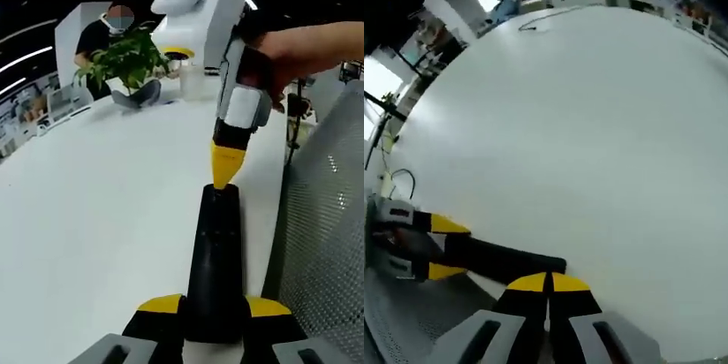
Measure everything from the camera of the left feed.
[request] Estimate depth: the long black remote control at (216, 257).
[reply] 122 mm from the camera.
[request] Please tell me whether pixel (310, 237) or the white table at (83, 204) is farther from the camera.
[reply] The white table at (83, 204), I'd say.
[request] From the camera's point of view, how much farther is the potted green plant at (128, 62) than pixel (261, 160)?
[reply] Close to 280 mm.
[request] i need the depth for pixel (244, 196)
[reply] Somewhere near 197 mm.
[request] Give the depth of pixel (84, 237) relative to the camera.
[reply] About 182 mm.
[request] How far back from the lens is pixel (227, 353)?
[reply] Looks like 81 mm.
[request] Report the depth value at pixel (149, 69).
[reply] It's about 576 mm away.
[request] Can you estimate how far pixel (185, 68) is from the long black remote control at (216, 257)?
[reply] They're about 561 mm apart.
